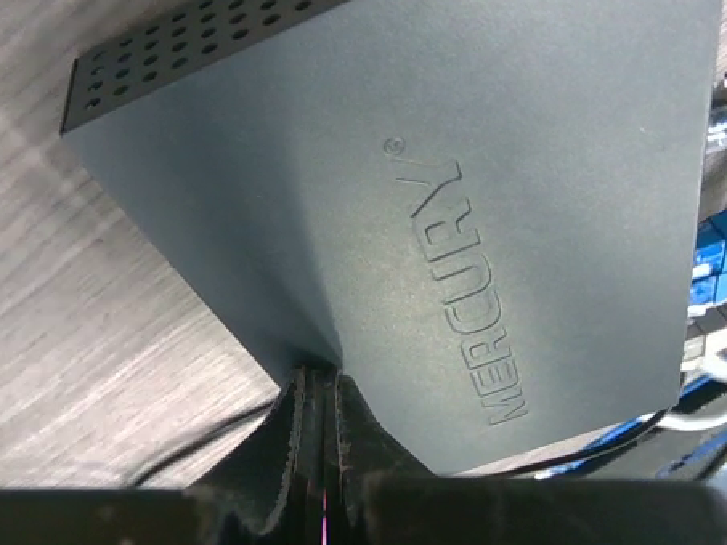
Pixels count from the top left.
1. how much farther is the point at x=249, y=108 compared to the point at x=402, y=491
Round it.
About 6 cm
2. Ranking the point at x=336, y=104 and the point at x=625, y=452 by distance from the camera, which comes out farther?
The point at x=625, y=452
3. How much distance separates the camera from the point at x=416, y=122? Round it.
About 10 cm
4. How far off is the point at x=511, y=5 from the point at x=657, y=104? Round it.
About 3 cm
